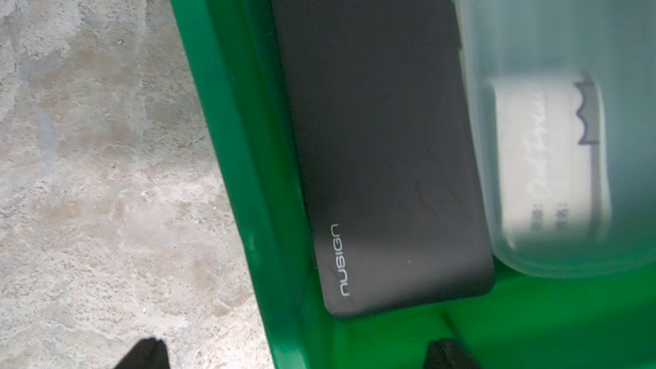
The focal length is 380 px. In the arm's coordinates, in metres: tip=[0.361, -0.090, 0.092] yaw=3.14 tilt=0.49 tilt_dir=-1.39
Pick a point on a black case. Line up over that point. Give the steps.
Black case: at (364, 15)
Going straight down, the gripper lands at: (305, 311)
Gap right in the image ≈ 0.022 m
Gap up in the image ≈ 0.098 m
Image right, in the arm's axes = (cos(yaw), sin(yaw)) = (cos(3.14), sin(3.14)) = (-1.000, 0.002)
Image up, in the arm's axes = (-sin(yaw), cos(yaw)) = (-0.002, -1.000)
Move = gap right × image right + gap up × image up = 0.022 × (-1.000, 0.002) + 0.098 × (-0.002, -1.000) = (-0.022, -0.098) m
New position = tip + move = (0.361, -0.090) + (-0.022, -0.098) = (0.339, -0.188) m
Length of the move = √((-0.022)² + (-0.098)²) = 0.100 m
Lined up before moving (within 0.02 m)? 0.100 ≥ 0.02, so no
